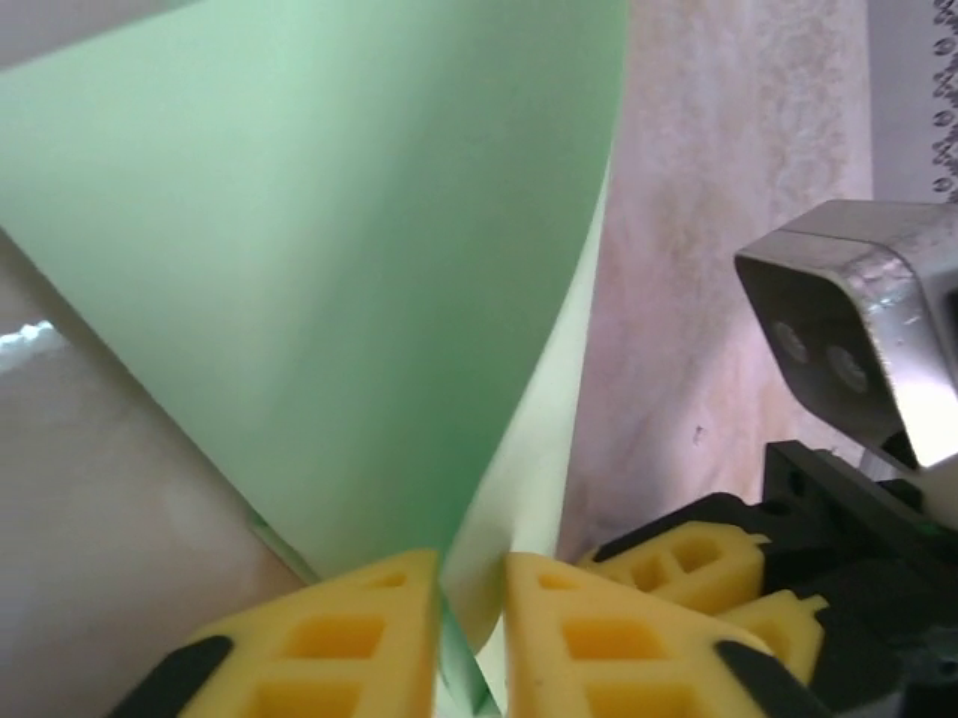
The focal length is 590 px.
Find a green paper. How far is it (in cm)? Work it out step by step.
Position in the image: (315, 210)
Edges: (33, 261), (544, 345)
Size in the image = √((544 − 33)² + (345 − 261)²) = 518 px
Physical size ≈ 7.2 cm
Distance from the camera = focal length × physical size ÷ size in the image = 590 × 7.2 ÷ 518 = 8.2 cm
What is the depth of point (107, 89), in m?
0.069
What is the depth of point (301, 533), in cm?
8.7
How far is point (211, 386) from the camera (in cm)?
7.8
